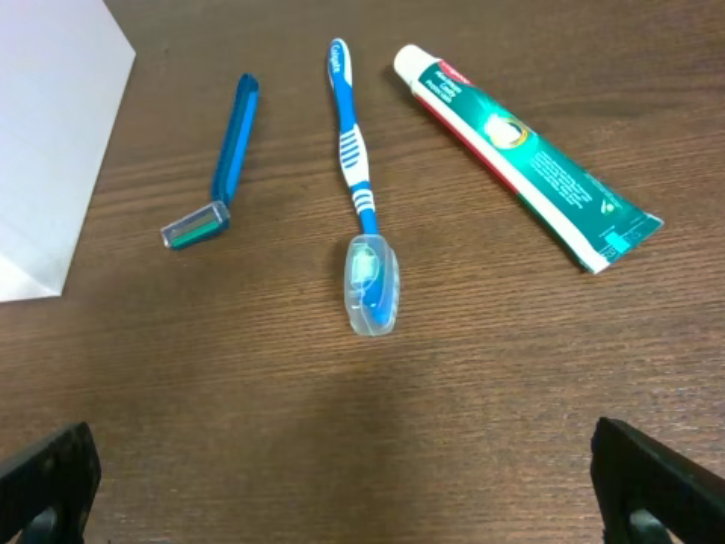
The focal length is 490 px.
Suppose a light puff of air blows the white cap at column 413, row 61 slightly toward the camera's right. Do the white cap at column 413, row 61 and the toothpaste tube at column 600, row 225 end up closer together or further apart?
closer together

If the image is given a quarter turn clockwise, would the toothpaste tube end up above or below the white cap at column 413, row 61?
below

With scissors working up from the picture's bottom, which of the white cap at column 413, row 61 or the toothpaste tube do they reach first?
the toothpaste tube

